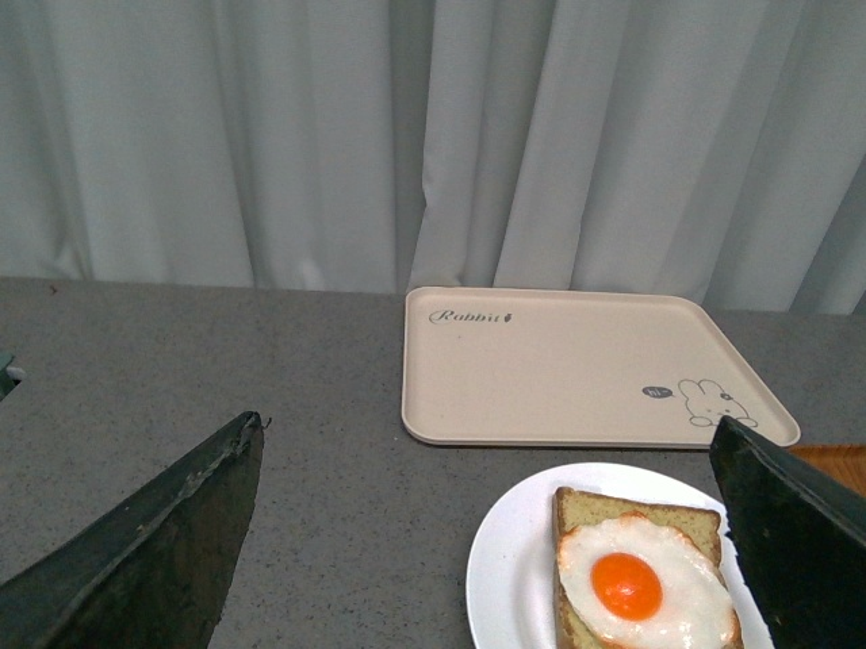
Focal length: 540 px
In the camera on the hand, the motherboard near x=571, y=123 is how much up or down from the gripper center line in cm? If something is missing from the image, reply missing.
missing
Where is the plate near x=509, y=573 relative to my fingertips, in my own frame in cm? If something is missing from the image, reply missing.
right: 4.0, down: 24.7, forward: 14.7
